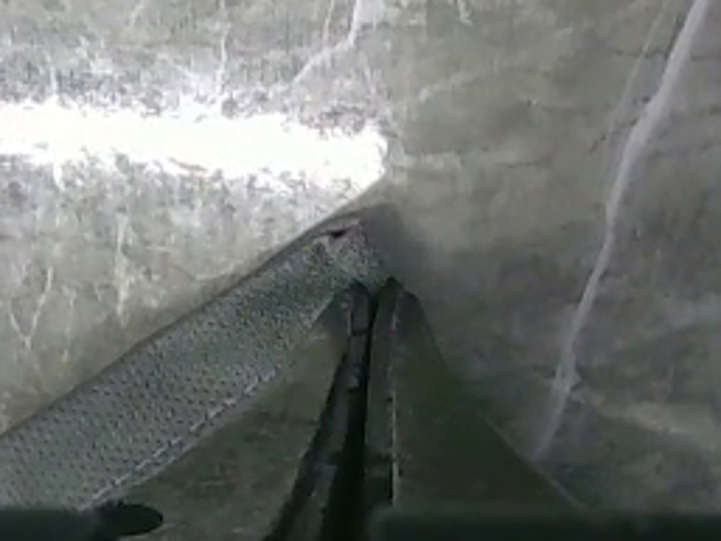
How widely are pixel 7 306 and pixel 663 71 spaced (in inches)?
3.98

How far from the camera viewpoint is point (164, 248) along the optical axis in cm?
15.6

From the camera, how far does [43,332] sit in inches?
6.64

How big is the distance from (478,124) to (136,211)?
0.164ft

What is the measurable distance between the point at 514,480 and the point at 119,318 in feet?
0.302

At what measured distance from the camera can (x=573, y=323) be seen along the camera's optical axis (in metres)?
0.147

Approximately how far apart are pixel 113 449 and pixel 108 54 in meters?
0.057

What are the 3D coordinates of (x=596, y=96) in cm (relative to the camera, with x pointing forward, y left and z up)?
(13.1, -2.9, 2.1)

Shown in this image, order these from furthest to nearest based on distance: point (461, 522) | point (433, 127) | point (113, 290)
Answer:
point (113, 290)
point (433, 127)
point (461, 522)

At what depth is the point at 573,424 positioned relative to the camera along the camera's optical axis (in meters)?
0.154

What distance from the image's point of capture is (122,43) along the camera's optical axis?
0.469 ft

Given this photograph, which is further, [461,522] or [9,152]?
[9,152]

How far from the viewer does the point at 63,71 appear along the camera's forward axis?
0.482 ft

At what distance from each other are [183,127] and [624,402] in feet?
0.230

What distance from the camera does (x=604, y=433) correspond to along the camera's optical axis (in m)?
0.154

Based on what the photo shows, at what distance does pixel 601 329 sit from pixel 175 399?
0.198ft

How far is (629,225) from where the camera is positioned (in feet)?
0.453

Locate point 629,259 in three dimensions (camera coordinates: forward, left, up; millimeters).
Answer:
(140, -35, 2)

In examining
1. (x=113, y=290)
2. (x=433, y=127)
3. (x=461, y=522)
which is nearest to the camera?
(x=461, y=522)

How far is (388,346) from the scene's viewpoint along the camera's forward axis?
0.121 metres

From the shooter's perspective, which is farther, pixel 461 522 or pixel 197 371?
pixel 197 371

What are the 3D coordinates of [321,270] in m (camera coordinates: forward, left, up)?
(0.150, 0.005, 0.000)
